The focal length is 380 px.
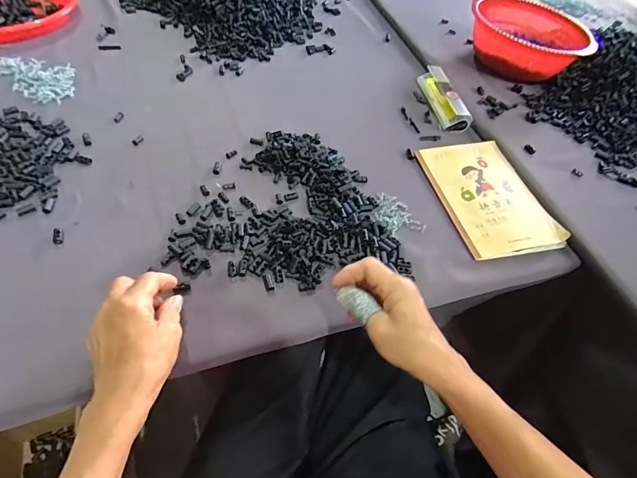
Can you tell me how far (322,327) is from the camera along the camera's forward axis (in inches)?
16.29

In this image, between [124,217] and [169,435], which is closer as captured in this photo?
[124,217]

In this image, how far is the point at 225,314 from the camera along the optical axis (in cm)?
40.8

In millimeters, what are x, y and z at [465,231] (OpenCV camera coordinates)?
(200, -11, 510)

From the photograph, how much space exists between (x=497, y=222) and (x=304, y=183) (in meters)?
0.270

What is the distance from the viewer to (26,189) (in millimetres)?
472

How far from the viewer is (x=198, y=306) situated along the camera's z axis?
0.408m

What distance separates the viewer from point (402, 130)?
64.1 cm

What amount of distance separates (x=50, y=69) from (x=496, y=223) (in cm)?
72.9

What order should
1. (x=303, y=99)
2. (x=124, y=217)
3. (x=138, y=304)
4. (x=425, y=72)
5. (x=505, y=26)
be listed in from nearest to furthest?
1. (x=138, y=304)
2. (x=124, y=217)
3. (x=303, y=99)
4. (x=425, y=72)
5. (x=505, y=26)

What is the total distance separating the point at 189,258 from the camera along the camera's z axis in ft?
1.425

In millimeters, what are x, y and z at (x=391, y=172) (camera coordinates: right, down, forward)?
(112, -101, 579)

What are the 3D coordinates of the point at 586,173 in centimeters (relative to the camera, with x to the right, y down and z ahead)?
(43.0, -10.5, 59.5)

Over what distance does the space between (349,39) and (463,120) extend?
13.89 inches

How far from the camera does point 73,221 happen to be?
459 millimetres

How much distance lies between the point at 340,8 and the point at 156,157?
0.656 m

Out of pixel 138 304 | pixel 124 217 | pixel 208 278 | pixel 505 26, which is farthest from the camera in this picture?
pixel 505 26

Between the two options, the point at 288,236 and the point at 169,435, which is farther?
the point at 169,435

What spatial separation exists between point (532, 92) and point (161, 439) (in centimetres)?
102.2

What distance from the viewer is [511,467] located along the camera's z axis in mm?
298

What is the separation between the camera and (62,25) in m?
0.721

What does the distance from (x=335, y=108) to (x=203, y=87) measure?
22.7 centimetres
